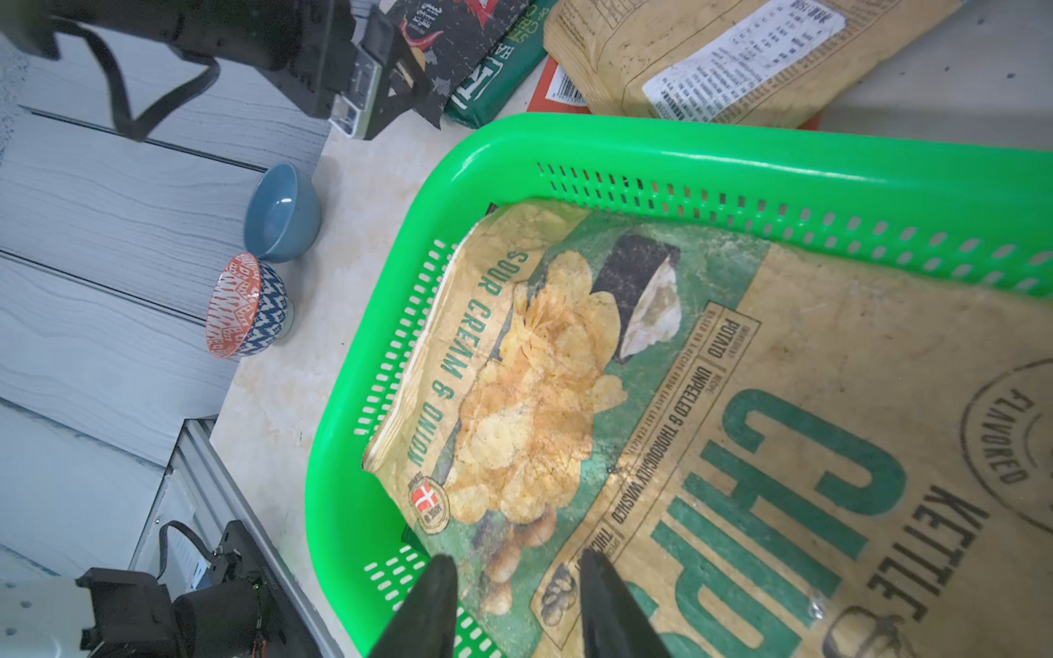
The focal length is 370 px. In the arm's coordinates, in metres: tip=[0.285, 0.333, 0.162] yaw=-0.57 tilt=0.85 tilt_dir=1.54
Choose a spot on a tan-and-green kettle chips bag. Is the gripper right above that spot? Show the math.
Tan-and-green kettle chips bag: pixel (740, 426)
Going straight down, the gripper lands at: (609, 517)
Offset right in the picture ≈ 0.052 m
Offset up in the picture ≈ 0.034 m
Picture right, in the arm's axes = (cos(yaw), sin(yaw)) = (cos(-0.57), sin(-0.57)) = (0.842, -0.540)
Picture up, in the arm's axes = (-sin(yaw), cos(yaw)) = (0.540, 0.842)
Move = offset right × picture right + offset up × picture up = 0.052 × (0.842, -0.540) + 0.034 × (0.540, 0.842) = (0.062, 0.001) m
New position = tip + move = (0.285, 0.333) + (0.062, 0.001) = (0.347, 0.334) m
Length of the move = √(0.062² + 0.001²) = 0.062 m
Lined up (within 0.02 m)? 0.062 ≥ 0.02, so no
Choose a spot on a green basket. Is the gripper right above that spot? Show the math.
Green basket: pixel (740, 155)
Going straight down, the gripper lands at: (609, 517)
Offset right in the picture ≈ 0.062 m
Offset up in the picture ≈ 0.124 m
Picture right, in the arm's axes = (cos(yaw), sin(yaw)) = (cos(-0.57), sin(-0.57)) = (0.842, -0.540)
Picture up, in the arm's axes = (-sin(yaw), cos(yaw)) = (0.540, 0.842)
Move = offset right × picture right + offset up × picture up = 0.062 × (0.842, -0.540) + 0.124 × (0.540, 0.842) = (0.119, 0.071) m
New position = tip + move = (0.285, 0.333) + (0.119, 0.071) = (0.404, 0.404) m
Length of the move = √(0.119² + 0.071²) = 0.139 m
Lined up (within 0.02 m)? 0.139 ≥ 0.02, so no
